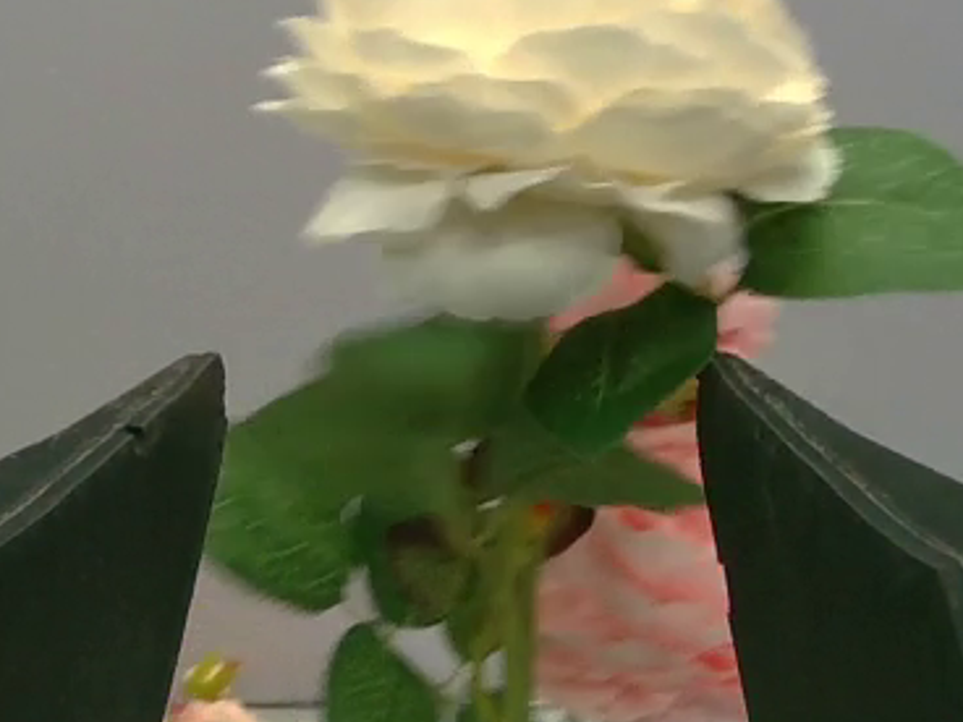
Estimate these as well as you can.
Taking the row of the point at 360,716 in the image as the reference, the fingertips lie above it.
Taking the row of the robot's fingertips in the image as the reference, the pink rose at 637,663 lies below it.
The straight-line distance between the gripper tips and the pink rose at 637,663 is 75 mm.
